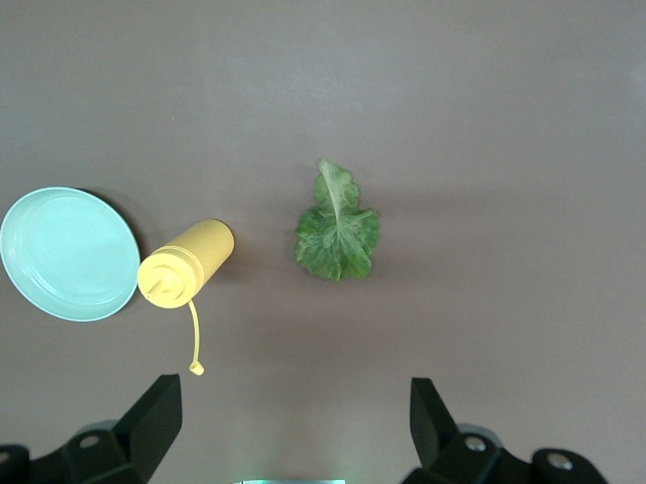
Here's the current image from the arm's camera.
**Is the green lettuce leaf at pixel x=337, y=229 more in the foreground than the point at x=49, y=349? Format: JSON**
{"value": true}

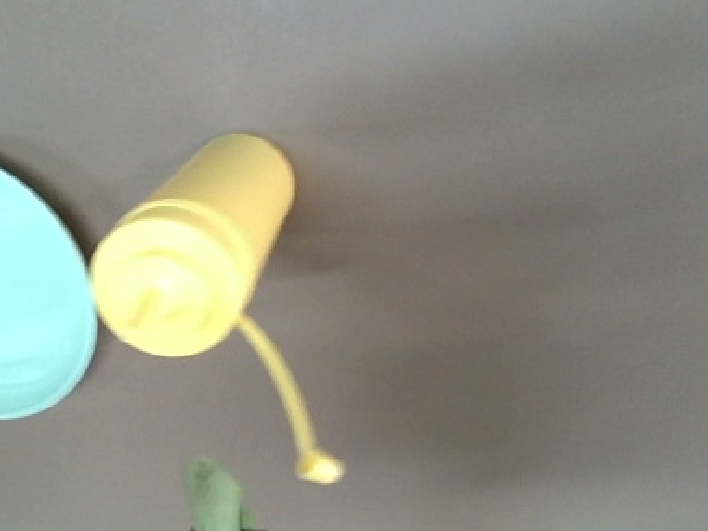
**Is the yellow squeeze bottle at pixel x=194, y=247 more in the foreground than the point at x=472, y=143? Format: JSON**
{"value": true}

